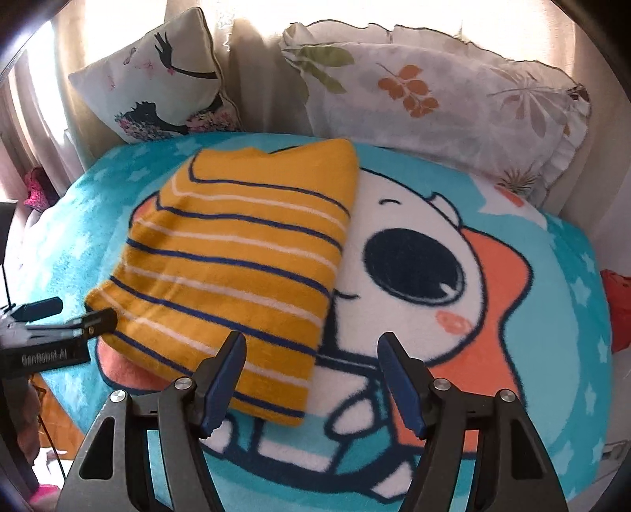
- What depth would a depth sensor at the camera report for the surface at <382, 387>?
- 16.9 cm
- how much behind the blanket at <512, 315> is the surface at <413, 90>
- 3.9 cm
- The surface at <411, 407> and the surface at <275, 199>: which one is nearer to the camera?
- the surface at <411, 407>
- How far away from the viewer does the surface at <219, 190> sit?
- 21.0 cm
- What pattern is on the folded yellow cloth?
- It has stripes in navy blue and a pale whitish colour.
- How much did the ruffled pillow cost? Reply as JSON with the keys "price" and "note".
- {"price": null, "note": "The photo does not show what the pillow cost, so I can't tell."}
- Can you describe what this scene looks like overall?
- A robot gripper's two dark jaws reach over a bed or similar soft surface covered in bright cartoon-printed fabric. A folded striped cloth item lies on top, and two light patterned pillows rest at the back. Pale curtains hang behind them, with light coming through.
